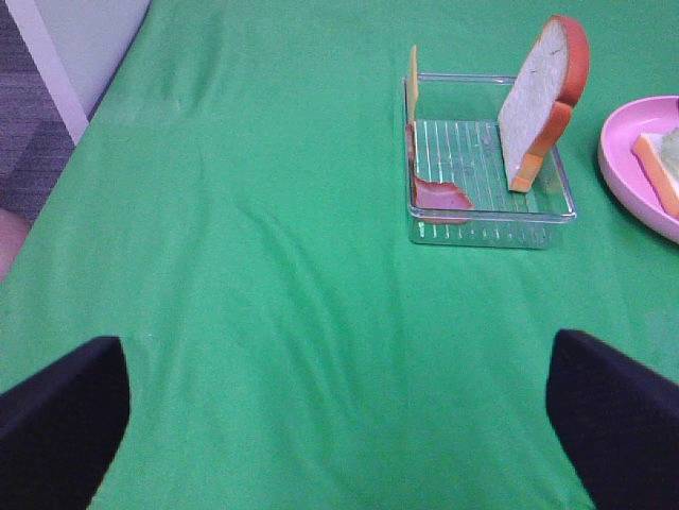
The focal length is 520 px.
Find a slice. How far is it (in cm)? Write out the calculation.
Location: (536, 111)
Edge pixels: (506, 170), (580, 26)
Size in the image = sqrt((580 - 506)^2 + (170 - 26)^2) = 162 px
Real size ≈ 13.6 cm
Distance = focal length * real size / size in the image = 520 * 13.6 / 162 = 43.7 cm
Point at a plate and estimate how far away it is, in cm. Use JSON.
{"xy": [654, 114], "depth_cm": 55.1}
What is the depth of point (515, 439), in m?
0.35
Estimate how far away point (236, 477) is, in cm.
33.6
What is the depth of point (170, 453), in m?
0.34
